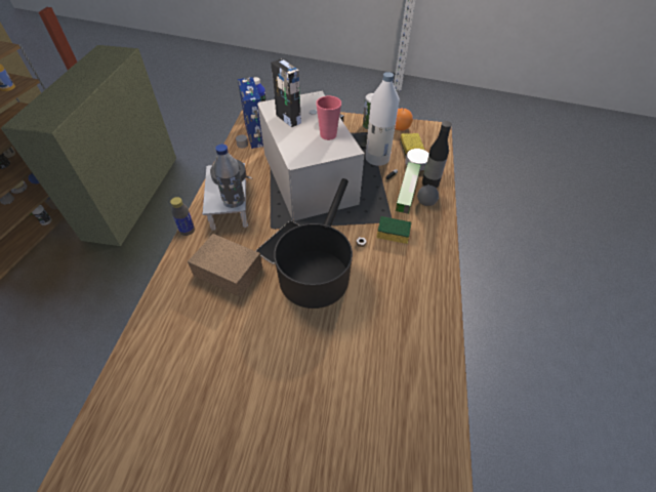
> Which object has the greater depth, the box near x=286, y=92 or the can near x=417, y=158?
The can is the more distant one.
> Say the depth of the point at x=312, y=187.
Looks like 3.8 ft.
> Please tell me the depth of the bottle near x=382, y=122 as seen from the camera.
Close to 4.2 ft.
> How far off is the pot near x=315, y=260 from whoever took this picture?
Somewhere near 3.8 ft.
